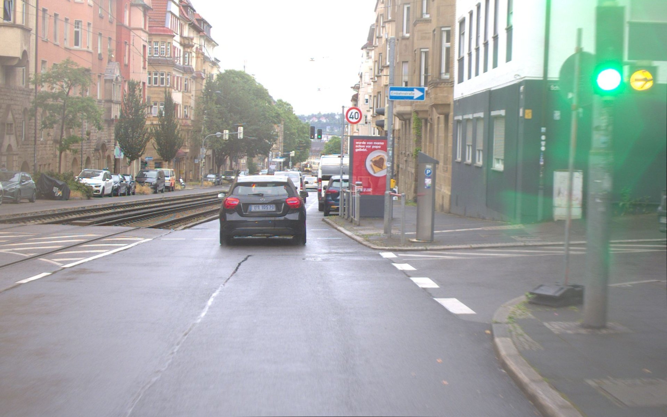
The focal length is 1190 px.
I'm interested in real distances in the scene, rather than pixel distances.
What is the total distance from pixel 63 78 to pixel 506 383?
60.6m

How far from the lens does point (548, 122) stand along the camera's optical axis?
87.2 feet

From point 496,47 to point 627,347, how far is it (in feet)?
81.1

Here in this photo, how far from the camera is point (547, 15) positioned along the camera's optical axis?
86.8 feet

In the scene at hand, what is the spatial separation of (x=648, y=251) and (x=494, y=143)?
14.0m

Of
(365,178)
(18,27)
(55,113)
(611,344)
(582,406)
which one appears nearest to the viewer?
(582,406)

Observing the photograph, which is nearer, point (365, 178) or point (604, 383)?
point (604, 383)

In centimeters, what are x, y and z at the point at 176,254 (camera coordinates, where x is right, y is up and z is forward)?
(-269, -88, 2080)

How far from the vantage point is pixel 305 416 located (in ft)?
25.7

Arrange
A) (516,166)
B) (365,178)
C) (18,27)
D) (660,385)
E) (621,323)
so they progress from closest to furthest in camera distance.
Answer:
(660,385)
(621,323)
(516,166)
(365,178)
(18,27)

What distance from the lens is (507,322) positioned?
11961 mm

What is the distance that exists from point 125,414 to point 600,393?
10.6 feet

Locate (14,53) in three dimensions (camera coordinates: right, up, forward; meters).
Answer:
(-17.57, 8.31, 65.98)

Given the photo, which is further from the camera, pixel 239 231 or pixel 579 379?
pixel 239 231

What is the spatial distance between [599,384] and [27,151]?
64.0 metres

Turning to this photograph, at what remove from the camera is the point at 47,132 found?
245 ft

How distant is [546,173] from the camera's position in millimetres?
26657

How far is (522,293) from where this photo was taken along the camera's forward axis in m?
15.1

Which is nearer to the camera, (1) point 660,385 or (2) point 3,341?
(1) point 660,385

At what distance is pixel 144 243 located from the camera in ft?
79.7

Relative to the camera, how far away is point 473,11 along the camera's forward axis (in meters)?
41.1

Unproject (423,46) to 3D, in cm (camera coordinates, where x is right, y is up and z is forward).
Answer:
(517, 880, 6698)

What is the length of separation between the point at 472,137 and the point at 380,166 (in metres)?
5.40
